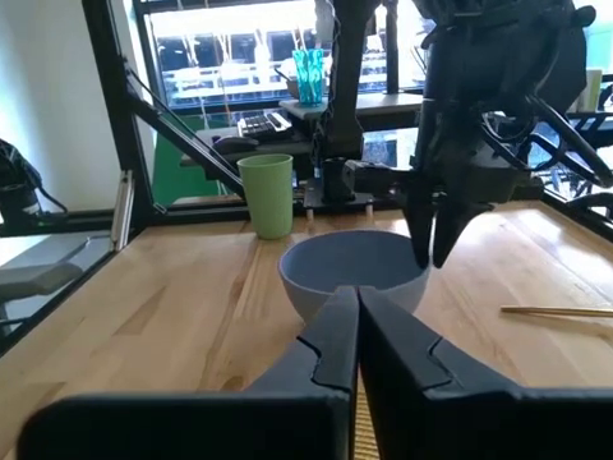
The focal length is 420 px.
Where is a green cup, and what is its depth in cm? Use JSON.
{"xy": [264, 168], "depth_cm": 62.0}
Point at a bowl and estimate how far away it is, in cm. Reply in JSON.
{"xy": [355, 257], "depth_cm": 45.6}
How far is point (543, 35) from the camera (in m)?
0.27
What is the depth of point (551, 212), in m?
0.69
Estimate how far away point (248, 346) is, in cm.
40.5
